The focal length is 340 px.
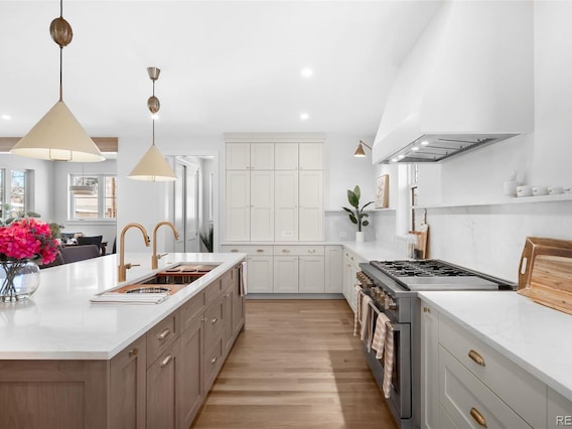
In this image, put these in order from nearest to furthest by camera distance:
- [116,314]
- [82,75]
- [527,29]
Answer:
[116,314] < [527,29] < [82,75]

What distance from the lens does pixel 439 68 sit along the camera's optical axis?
182 cm

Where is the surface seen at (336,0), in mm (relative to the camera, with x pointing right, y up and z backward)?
(317, 1325, -2073)

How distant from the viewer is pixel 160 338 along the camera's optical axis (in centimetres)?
151

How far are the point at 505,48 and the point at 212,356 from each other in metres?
2.71

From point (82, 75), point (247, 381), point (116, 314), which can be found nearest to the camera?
point (116, 314)

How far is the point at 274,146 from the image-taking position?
5.41 metres

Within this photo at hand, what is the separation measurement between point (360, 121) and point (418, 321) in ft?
11.4

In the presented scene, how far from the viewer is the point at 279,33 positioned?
97.2 inches

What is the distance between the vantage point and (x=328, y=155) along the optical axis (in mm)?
5558

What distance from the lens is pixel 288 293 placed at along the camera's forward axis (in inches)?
207

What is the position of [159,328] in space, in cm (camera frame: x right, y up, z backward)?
(-55, -50, -150)

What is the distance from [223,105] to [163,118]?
3.51 feet

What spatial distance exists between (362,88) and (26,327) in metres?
3.30

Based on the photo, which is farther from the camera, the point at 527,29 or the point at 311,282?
the point at 311,282

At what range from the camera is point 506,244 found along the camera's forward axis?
2039mm

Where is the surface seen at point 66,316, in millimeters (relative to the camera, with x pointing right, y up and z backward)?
(-903, -422, -1429)

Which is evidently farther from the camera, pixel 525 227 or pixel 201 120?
pixel 201 120

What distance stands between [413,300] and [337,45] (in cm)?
197

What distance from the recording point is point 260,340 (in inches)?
138

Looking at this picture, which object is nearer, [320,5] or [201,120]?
[320,5]

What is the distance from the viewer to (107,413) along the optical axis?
3.59 feet

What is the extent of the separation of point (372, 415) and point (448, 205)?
1.56 meters
